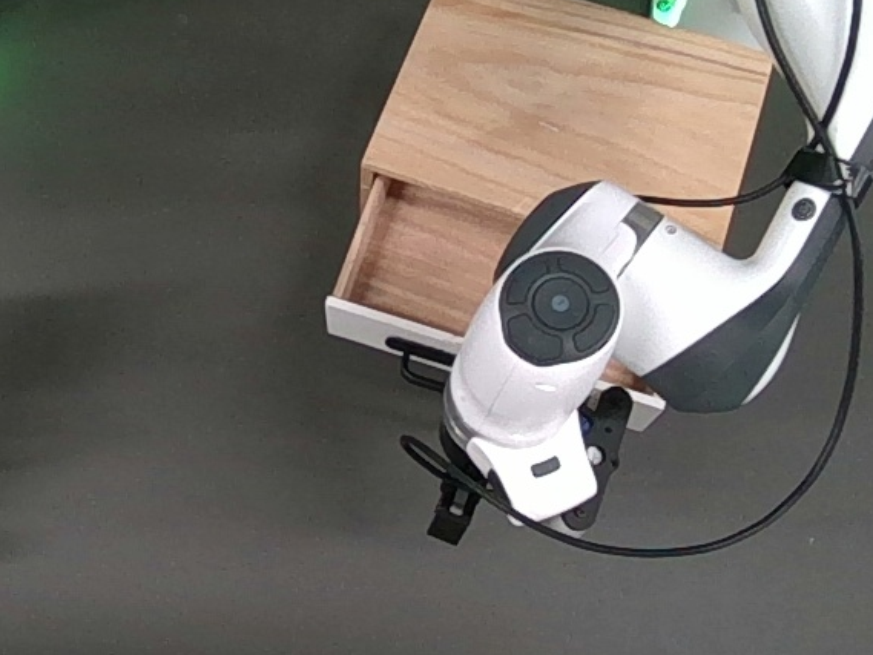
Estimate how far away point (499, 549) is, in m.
1.03
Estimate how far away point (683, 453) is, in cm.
105.9
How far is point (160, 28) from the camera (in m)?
1.27
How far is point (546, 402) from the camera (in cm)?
59.4
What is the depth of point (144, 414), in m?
1.10
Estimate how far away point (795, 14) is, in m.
0.59
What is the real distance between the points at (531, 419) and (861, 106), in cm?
26.2
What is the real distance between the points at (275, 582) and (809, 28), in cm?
69.5
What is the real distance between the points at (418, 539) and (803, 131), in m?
0.68
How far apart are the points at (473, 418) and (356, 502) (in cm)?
41.3
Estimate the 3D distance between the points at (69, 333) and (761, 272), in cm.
76.2
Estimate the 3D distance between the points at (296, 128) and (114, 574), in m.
0.57
